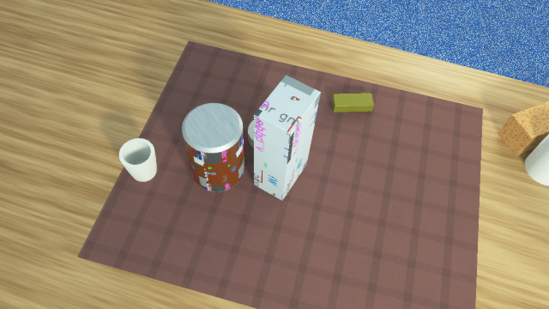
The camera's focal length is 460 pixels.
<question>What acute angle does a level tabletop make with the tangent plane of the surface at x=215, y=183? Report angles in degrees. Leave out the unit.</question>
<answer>90</answer>
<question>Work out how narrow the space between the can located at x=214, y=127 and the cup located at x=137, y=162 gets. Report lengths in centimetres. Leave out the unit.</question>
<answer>4.3</answer>
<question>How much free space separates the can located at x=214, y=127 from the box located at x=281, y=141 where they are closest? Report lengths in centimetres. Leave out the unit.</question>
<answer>1.9</answer>
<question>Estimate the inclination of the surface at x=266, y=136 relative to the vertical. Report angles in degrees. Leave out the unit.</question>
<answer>0</answer>
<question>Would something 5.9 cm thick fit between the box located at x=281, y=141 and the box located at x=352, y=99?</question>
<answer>yes</answer>
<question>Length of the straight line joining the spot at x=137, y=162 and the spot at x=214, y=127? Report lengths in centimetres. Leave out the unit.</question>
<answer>15.3</answer>
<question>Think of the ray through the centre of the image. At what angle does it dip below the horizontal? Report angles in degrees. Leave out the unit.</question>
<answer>58</answer>
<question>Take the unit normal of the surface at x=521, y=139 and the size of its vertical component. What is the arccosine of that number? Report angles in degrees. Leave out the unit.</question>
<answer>90</answer>
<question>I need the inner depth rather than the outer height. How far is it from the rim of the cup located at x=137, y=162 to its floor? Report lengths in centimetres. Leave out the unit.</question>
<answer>4.0</answer>
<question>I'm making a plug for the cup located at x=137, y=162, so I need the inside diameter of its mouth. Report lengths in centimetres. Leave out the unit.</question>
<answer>3.6</answer>
